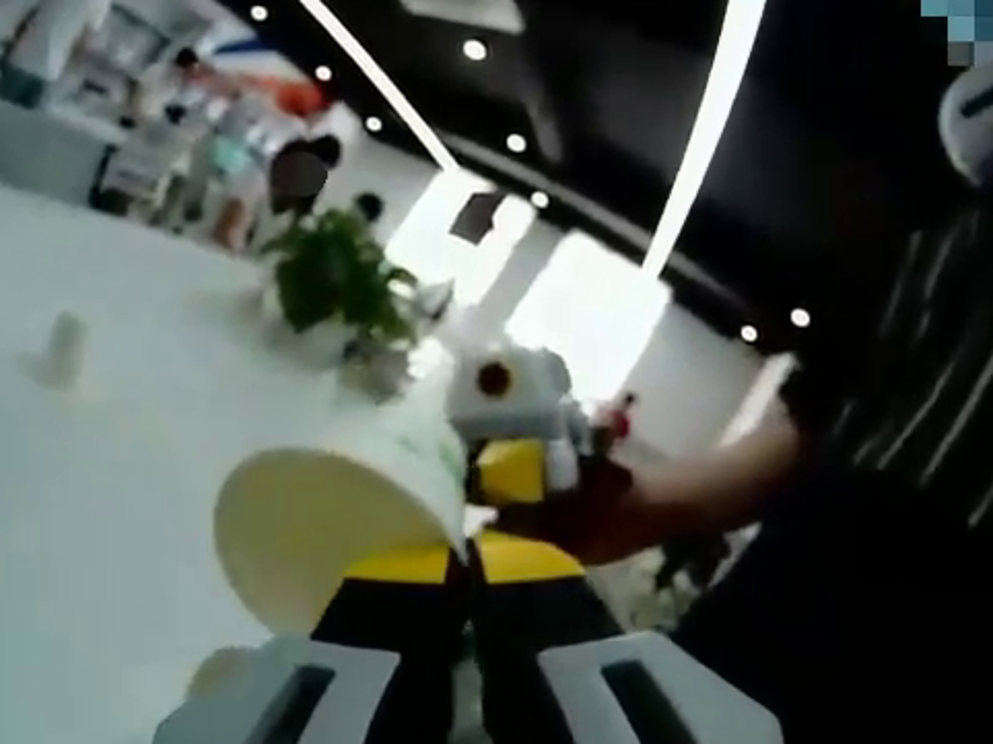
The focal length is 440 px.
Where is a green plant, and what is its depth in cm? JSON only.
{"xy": [336, 275], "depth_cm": 80.6}
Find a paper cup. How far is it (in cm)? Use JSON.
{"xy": [363, 516], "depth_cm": 10.1}
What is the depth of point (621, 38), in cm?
208.1
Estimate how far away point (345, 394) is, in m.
0.870
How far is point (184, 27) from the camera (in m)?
3.132
